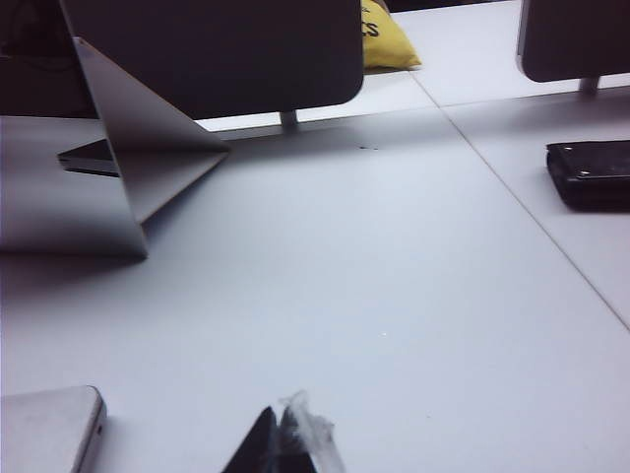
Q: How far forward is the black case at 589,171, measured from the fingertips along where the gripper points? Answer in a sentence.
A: Counting only the direction the gripper points, the black case at 589,171 is ahead of the jaw tips by 298 millimetres.
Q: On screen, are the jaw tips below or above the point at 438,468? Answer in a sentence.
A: The jaw tips appear above the point at 438,468 in the photo.
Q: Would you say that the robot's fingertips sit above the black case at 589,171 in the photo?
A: No.
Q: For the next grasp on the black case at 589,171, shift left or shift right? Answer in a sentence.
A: Relative to the gripper, the black case at 589,171 is on the right.
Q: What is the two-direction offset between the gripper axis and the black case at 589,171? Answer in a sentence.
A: The alignment correction needed for the black case at 589,171 in the gripper's own frame is 231 millimetres to the right and 73 millimetres down.
